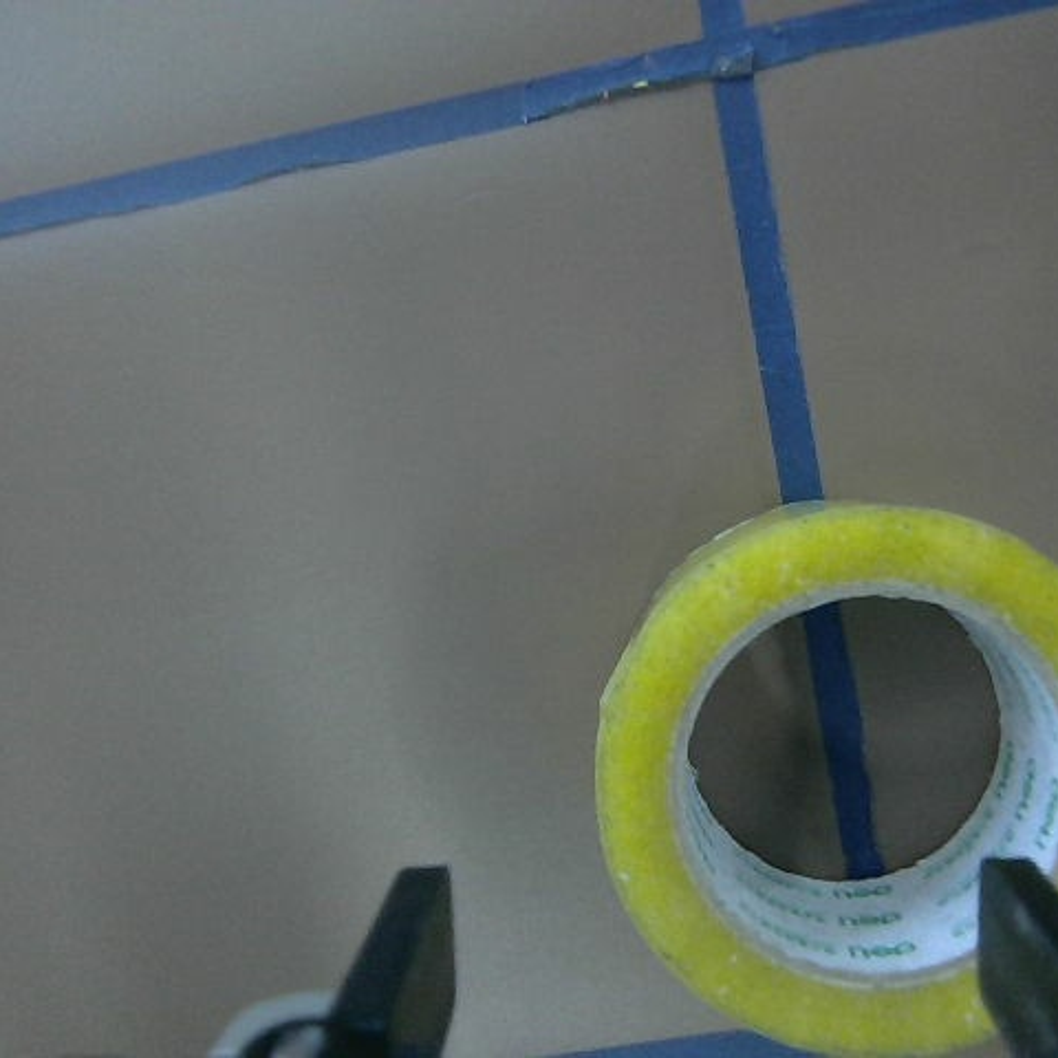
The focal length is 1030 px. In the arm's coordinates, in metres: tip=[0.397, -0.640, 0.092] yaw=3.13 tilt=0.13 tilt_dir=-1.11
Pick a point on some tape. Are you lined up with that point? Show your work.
Tape: pixel (838, 968)
Going straight down, the gripper lands at: (708, 764)
Gap right in the image ≈ 0.025 m
Gap up in the image ≈ -0.033 m
Image right, in the arm's axes = (cos(yaw), sin(yaw)) = (cos(3.13), sin(3.13)) = (-1.000, 0.012)
Image up, in the arm's axes = (-sin(yaw), cos(yaw)) = (-0.012, -1.000)
Move = gap right * image right + gap up * image up = 0.025 * (-1.000, 0.012) + (-0.033) * (-0.012, -1.000) = (-0.025, 0.033) m
New position = tip + move = (0.397, -0.640) + (-0.025, 0.033) = (0.372, -0.607) m
Distance to move = sqrt((-0.025)^2 + 0.033^2) = 0.041 m
Lined up (within 0.02 m)? 0.041 >= 0.02, so no
